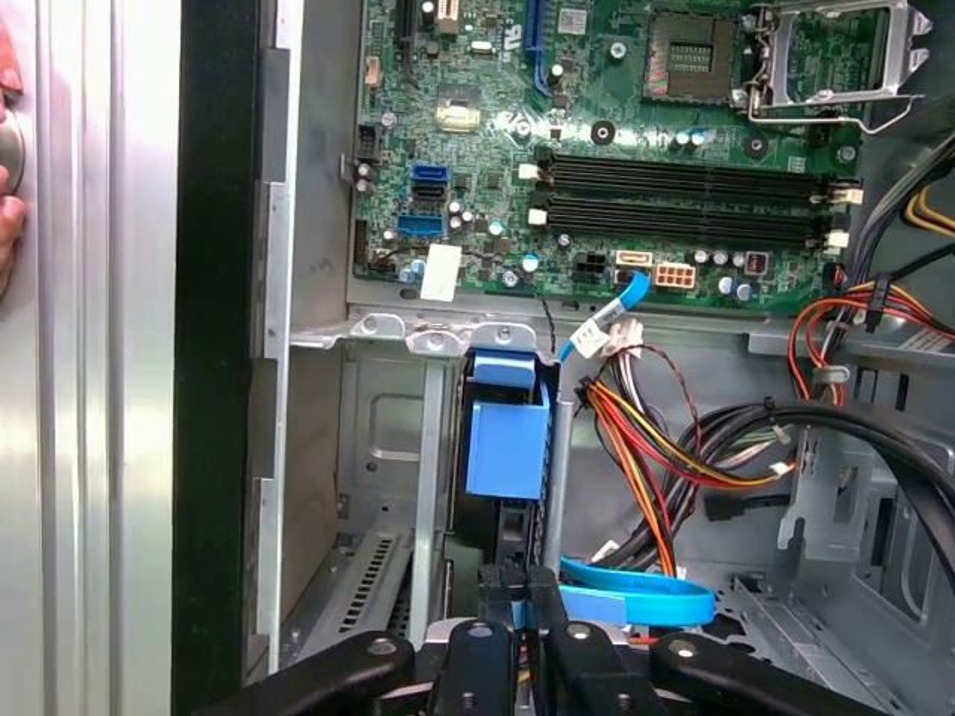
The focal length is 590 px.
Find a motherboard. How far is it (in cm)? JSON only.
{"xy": [569, 140], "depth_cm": 29.0}
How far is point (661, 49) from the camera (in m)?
0.28
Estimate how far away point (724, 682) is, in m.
0.10
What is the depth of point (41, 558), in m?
0.34
